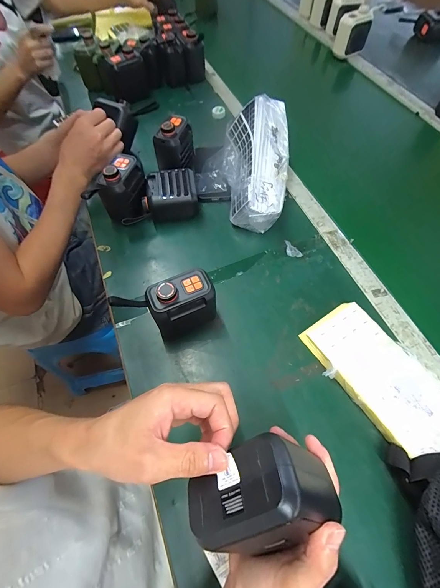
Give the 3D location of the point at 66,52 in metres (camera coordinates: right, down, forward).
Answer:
(-0.495, -0.780, 0.887)

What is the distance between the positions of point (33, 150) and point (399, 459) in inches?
33.84

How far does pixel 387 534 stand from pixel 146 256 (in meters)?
0.49

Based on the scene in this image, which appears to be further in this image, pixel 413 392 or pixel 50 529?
pixel 413 392

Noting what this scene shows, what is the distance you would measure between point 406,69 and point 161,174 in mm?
979

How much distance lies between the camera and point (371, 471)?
0.33 metres

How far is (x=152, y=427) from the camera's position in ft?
0.66

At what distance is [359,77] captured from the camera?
84.3cm

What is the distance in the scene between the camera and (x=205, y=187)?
0.54 metres

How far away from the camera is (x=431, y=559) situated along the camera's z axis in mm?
271

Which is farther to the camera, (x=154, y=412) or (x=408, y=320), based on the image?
(x=408, y=320)

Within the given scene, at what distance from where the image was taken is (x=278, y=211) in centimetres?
48.0

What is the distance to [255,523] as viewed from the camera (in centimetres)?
17.5

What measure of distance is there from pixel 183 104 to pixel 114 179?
1.351 ft

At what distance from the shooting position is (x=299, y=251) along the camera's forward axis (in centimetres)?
49.4

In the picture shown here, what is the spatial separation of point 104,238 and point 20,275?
0.14 m

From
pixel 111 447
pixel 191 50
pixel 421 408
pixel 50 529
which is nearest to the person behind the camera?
pixel 111 447

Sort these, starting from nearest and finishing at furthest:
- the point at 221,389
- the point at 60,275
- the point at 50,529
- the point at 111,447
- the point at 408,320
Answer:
the point at 111,447
the point at 221,389
the point at 50,529
the point at 408,320
the point at 60,275

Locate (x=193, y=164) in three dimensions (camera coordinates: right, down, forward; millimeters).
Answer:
(-58, -286, 607)

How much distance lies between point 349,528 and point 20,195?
2.577 ft

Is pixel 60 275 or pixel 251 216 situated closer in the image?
pixel 251 216

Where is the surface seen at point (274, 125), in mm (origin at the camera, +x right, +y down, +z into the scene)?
(118, -366, 598)

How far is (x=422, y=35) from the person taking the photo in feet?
2.75
